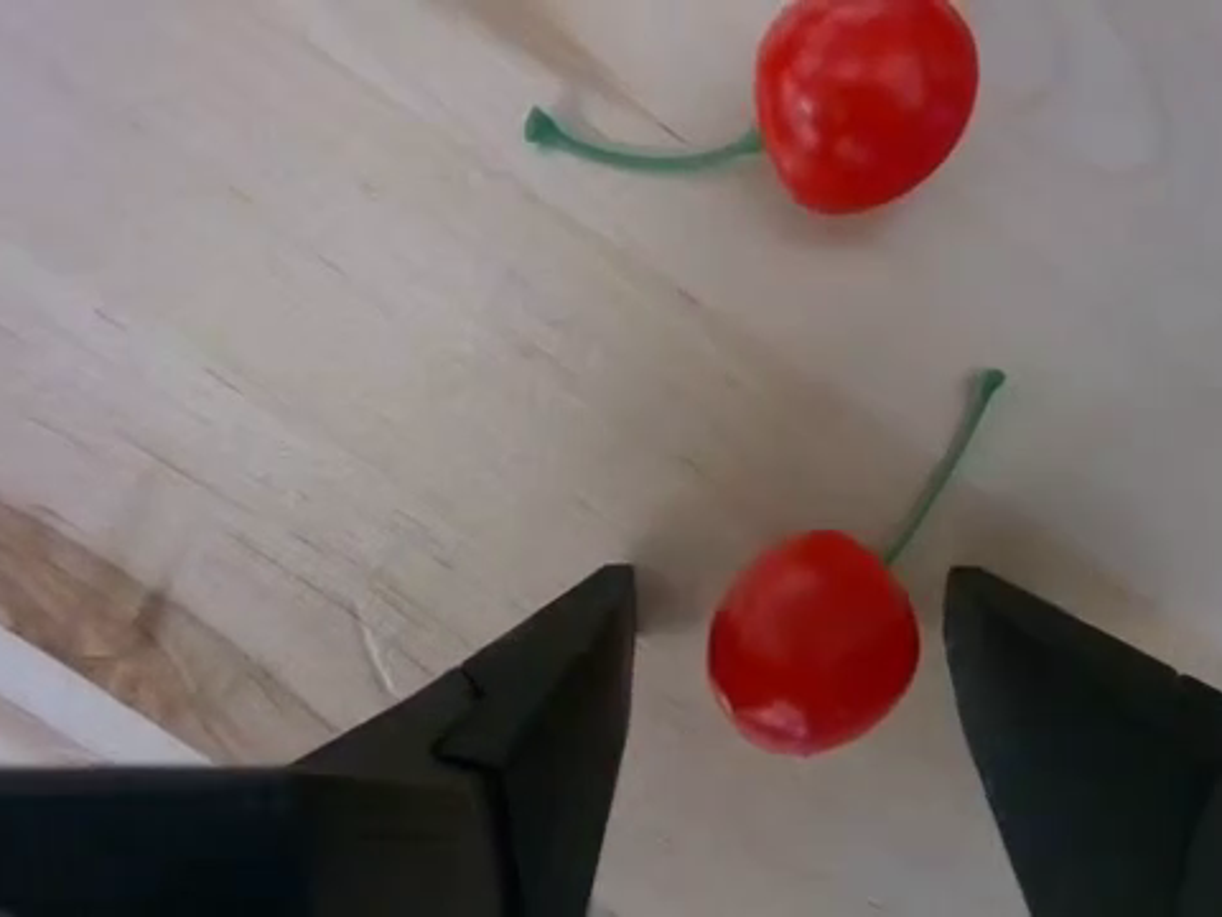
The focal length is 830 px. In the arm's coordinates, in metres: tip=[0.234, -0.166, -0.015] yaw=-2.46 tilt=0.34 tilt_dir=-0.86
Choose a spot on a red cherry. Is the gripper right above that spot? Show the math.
Red cherry: at (813, 635)
Spot straight below the gripper: (808, 611)
Offset right in the image ≈ -0.001 m
Offset up in the image ≈ 0.001 m
Image right, in the arm's axes = (cos(yaw), sin(yaw)) = (cos(-2.46), sin(-2.46)) = (-0.777, -0.630)
Image up, in the arm's axes = (-sin(yaw), cos(yaw)) = (0.630, -0.777)
Move = offset right * image right + offset up * image up = -0.001 * (-0.777, -0.630) + 0.001 * (0.630, -0.777) = (0.001, 0.000) m
Target = tip + move = (0.234, -0.166) + (0.001, 0.000) = (0.235, -0.166) m
Length of the move = sqrt(0.001^2 + 0.000^2) = 0.001 m
Lined up (within 0.02 m)? 0.001 < 0.02, so yes
